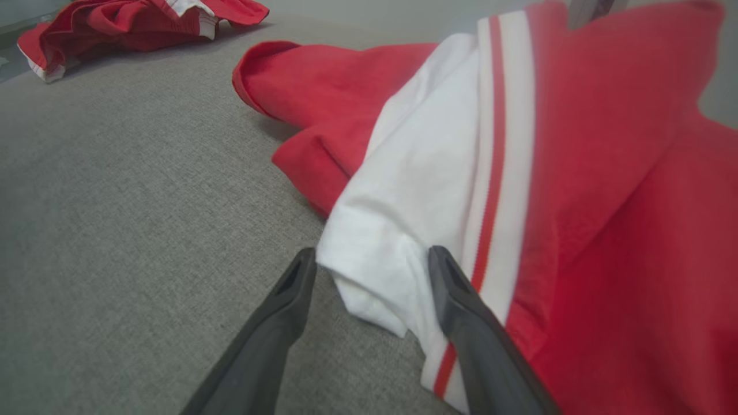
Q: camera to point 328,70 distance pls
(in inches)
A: 5.7 inches.
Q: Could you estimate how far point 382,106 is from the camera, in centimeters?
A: 13.0 centimeters.
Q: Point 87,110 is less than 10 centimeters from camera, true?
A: No.
